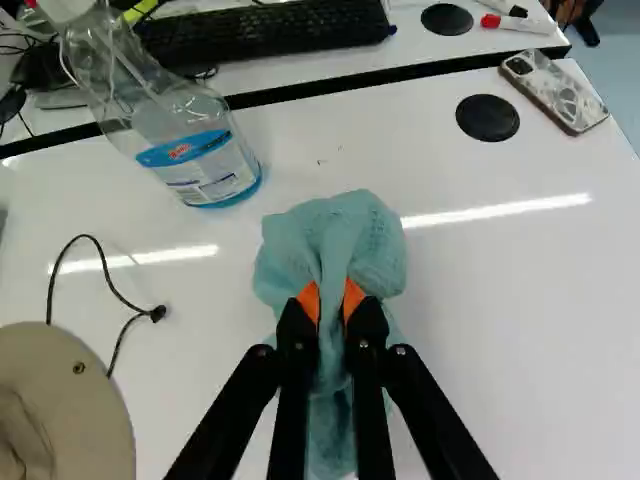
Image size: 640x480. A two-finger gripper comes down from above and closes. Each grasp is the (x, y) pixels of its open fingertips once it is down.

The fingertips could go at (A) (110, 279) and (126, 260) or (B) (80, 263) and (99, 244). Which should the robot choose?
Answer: A

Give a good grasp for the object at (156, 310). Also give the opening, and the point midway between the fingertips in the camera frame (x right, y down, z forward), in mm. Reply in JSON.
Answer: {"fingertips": [[103, 288], [134, 256]], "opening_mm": 53, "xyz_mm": [-266, 29, 301]}

